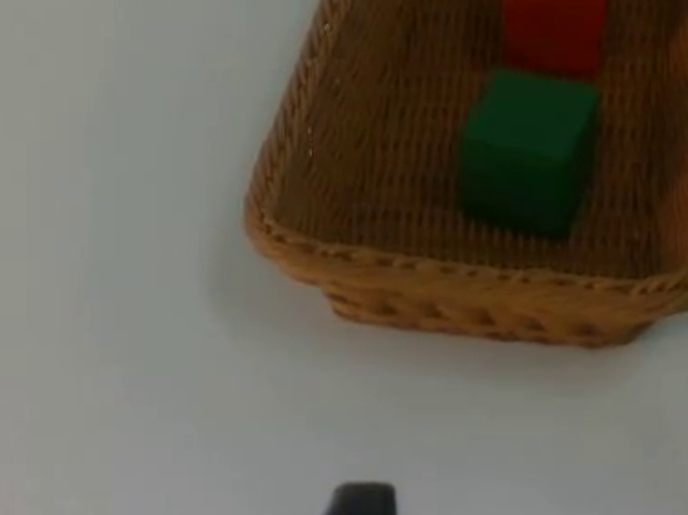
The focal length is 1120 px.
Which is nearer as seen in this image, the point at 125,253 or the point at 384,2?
the point at 125,253

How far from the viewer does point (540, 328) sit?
0.455m

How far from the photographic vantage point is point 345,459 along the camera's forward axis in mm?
447

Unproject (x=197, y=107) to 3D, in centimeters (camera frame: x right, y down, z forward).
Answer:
(-7.5, -7.8, 58.6)

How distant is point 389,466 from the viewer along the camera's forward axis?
44.3cm

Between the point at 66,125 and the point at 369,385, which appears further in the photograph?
the point at 66,125

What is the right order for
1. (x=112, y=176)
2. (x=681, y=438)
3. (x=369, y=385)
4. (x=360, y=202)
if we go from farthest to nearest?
(x=112, y=176) → (x=360, y=202) → (x=369, y=385) → (x=681, y=438)

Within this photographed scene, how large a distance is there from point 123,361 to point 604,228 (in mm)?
218

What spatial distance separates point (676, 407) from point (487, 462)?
0.080 meters

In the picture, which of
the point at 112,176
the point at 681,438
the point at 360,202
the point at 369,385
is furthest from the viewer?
the point at 112,176

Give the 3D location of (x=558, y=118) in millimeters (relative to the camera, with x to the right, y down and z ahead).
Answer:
(90, -59, 468)

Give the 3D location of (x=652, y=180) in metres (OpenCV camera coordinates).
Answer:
(0.142, -0.035, 0.510)

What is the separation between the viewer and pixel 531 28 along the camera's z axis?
0.542 m

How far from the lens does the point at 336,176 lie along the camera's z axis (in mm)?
510

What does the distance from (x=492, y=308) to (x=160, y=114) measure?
0.228 metres

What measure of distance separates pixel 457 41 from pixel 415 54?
0.024 m

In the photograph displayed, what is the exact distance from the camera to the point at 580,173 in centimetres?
48.0

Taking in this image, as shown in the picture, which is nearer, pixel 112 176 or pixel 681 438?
pixel 681 438

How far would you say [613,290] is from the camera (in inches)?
15.95

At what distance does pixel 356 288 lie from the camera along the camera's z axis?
43.5cm

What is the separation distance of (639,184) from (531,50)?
91 millimetres

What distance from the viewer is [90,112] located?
59.1 cm

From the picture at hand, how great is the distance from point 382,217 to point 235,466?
0.133 metres
